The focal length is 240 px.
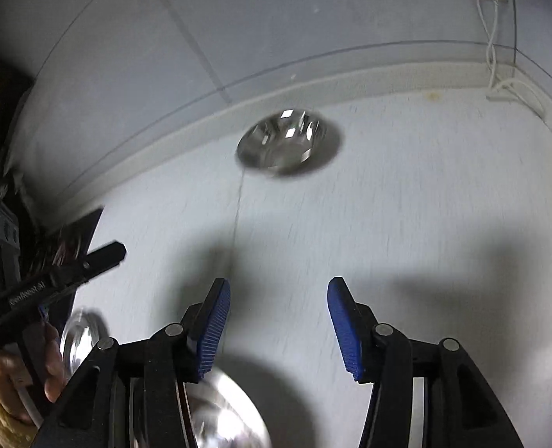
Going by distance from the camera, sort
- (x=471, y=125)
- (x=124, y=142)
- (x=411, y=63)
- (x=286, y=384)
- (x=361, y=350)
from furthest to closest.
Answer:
(x=124, y=142), (x=411, y=63), (x=471, y=125), (x=286, y=384), (x=361, y=350)

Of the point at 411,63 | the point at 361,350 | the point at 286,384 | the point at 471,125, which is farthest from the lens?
the point at 411,63

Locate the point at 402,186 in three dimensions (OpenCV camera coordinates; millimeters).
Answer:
(136, -40, 231)

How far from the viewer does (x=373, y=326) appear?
0.077 m

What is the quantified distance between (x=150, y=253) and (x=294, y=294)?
0.781 ft

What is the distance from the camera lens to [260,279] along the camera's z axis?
0.788 ft

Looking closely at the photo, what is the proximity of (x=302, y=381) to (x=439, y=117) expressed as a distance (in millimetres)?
361

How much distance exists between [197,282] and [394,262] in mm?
214

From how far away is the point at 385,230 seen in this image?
0.705 feet

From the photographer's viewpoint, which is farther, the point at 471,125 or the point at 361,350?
the point at 471,125

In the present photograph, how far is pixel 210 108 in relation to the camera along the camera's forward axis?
0.376m

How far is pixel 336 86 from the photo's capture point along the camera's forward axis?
32.3 cm

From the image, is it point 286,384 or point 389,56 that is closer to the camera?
point 286,384

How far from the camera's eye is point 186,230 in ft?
1.061

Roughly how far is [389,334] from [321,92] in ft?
1.185

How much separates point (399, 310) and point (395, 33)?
1.197ft

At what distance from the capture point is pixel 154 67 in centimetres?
29.6

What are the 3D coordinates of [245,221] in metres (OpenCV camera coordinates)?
(-0.037, -0.004, 0.289)

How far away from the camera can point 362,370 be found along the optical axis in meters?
0.064

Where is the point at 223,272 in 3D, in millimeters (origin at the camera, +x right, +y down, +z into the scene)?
(-58, 54, 261)

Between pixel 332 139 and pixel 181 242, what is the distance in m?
0.250

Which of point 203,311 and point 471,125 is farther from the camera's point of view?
point 471,125

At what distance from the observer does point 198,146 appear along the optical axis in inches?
17.09
